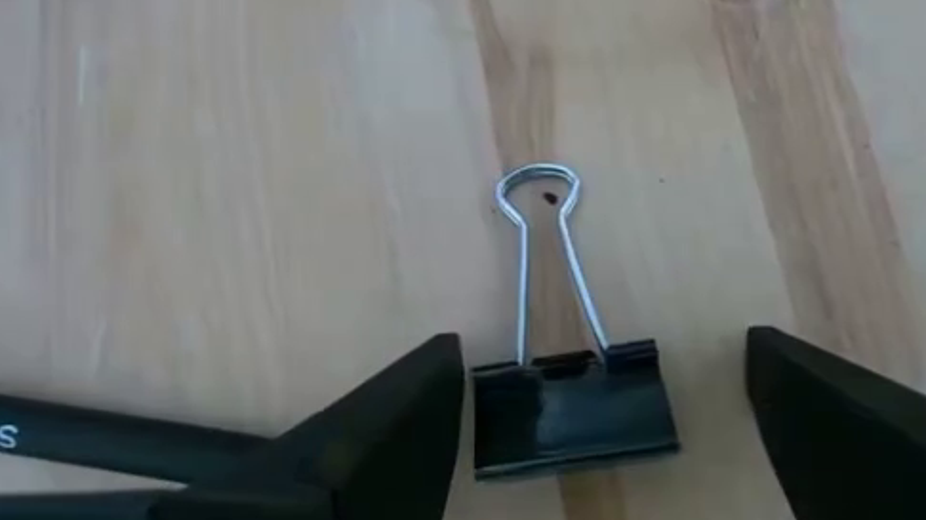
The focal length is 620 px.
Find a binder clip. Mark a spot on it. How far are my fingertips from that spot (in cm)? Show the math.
Where the fingertips would meet: at (599, 350), depth ~ 11.0 cm
Binder clip: at (572, 414), depth ~ 10.1 cm
Ahead = object depth - fingertip depth = 10.1 - 11.0 = -0.9 cm
Right of the fingertips ~ -0.5 cm
Down from the fingertips ~ 0.9 cm
Total distance = sqrt(ahead**2 + right**2 + down**2) = sqrt((-0.9)**2 + (-0.5)**2 + 0.9**2) = 1.4 cm
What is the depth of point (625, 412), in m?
0.10
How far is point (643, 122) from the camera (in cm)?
11.3
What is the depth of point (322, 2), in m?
0.12
